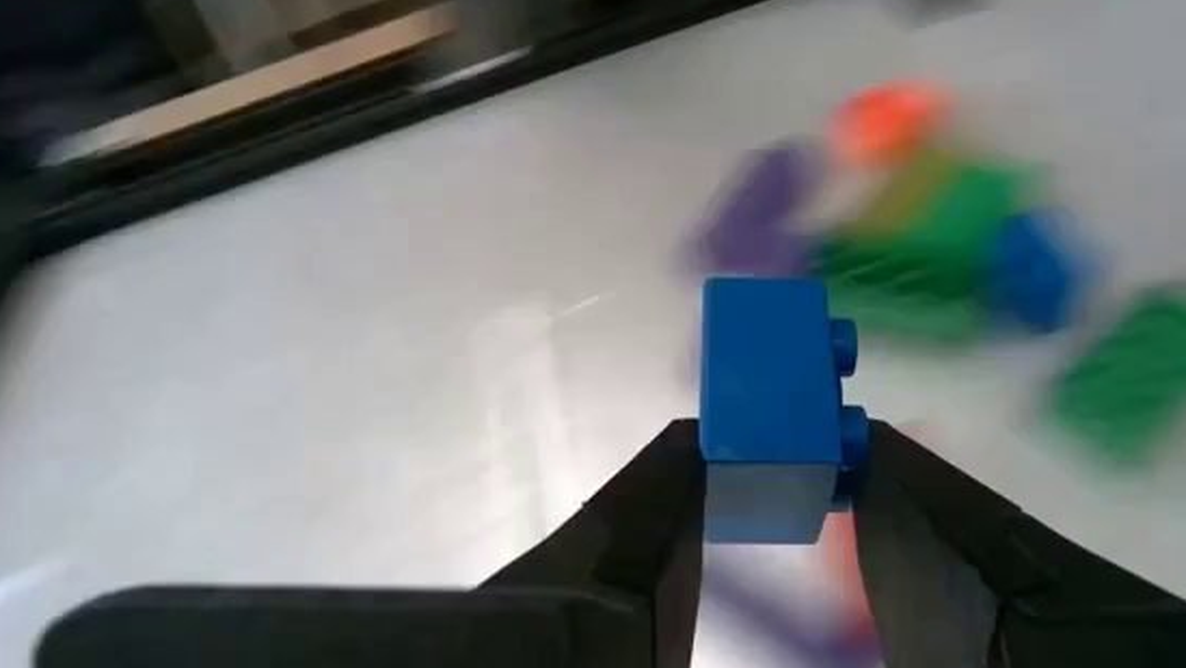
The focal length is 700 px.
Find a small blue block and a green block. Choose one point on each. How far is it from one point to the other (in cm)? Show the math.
Small blue block: at (1038, 269), depth ≈ 23.5 cm
Green block: at (1128, 385), depth ≈ 22.6 cm
Offset across the image ≈ 4.7 cm
Depth offset = 23.5 - 22.6 = 0.9 cm
Distance = √(offset across the image² + depth offset²) = √(4.7² + 0.9²) = 4.8 cm
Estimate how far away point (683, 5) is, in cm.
43.5
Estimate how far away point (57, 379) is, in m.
0.36
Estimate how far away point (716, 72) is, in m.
0.40
